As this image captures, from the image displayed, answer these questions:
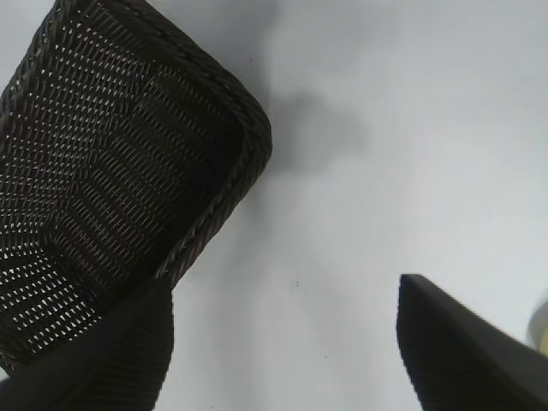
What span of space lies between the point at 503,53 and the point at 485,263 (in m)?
0.140

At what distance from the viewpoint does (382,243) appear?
323 millimetres

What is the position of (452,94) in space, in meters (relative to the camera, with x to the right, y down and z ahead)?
(0.118, -0.071, 0.304)

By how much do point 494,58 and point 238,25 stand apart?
0.188m

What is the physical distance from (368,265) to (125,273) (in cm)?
21.2

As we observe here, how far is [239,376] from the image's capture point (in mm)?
360

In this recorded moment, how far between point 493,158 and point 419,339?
230mm

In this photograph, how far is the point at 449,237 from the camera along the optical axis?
12.16 inches

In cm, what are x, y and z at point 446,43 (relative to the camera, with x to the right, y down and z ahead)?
(11.4, -10.6, 30.4)

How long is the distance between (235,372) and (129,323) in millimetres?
289

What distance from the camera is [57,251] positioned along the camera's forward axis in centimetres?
39.4

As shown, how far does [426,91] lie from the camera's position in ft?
1.014

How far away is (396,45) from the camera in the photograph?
314 millimetres

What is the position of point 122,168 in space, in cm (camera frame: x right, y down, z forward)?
(-13.5, -2.6, 38.4)

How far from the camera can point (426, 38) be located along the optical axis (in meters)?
0.308

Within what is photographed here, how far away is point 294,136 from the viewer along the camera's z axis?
0.338 meters

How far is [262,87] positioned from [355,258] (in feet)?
0.489

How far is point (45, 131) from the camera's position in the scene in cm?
34.2
